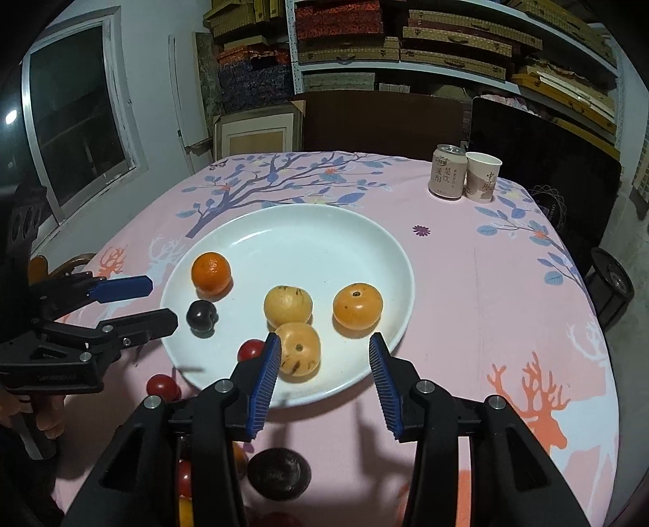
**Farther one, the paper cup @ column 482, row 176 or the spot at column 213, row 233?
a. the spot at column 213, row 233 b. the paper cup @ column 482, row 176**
b

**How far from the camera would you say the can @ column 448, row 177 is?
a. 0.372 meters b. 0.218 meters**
a

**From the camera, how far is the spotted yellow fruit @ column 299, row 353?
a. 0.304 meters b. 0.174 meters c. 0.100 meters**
b

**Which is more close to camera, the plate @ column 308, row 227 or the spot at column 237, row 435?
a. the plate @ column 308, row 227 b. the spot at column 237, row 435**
b

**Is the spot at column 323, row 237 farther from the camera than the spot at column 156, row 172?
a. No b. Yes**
a

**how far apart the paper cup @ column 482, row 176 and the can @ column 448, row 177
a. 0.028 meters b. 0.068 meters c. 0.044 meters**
b

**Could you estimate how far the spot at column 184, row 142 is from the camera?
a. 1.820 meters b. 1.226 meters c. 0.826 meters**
b

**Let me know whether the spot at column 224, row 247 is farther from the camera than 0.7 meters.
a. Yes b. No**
b

